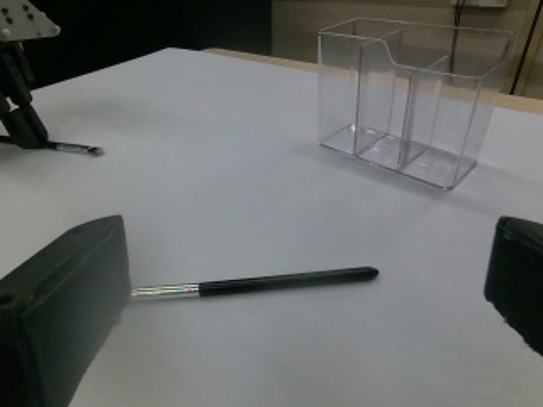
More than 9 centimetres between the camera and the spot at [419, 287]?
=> Yes.
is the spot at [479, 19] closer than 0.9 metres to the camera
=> No.
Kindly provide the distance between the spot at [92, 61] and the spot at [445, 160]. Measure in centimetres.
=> 97.8 centimetres.
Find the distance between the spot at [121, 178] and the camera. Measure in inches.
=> 12.7 inches.
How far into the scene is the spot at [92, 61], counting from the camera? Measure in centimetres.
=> 96.2 centimetres.
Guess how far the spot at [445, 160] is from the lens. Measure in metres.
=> 0.264 metres.
